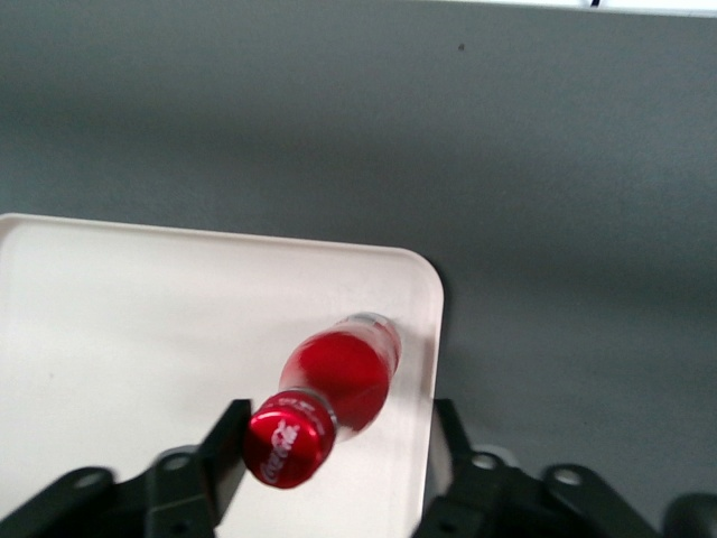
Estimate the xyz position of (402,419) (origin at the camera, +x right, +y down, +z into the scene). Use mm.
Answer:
(28, 109, 313)

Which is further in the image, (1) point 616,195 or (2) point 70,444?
(2) point 70,444

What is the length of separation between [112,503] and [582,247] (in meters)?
0.30

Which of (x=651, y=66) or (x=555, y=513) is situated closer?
(x=555, y=513)

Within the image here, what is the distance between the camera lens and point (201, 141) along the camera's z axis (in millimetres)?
336

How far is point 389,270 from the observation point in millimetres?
317

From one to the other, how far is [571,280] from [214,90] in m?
0.30

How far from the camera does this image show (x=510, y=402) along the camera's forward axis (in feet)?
1.00

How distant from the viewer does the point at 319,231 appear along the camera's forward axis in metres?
0.32

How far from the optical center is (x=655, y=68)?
0.987ft

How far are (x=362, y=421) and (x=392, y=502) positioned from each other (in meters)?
0.18

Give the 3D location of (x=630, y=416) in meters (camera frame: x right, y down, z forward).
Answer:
(0.185, 0.102, 0.297)

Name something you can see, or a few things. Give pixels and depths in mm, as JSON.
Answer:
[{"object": "coke bottle", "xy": [337, 382], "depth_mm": 162}, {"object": "tray", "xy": [136, 325], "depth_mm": 336}]

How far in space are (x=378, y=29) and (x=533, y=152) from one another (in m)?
0.15

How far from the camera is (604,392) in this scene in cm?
29.9

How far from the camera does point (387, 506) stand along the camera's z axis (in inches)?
12.29

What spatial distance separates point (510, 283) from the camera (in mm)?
308

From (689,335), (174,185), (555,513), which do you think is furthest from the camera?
(174,185)
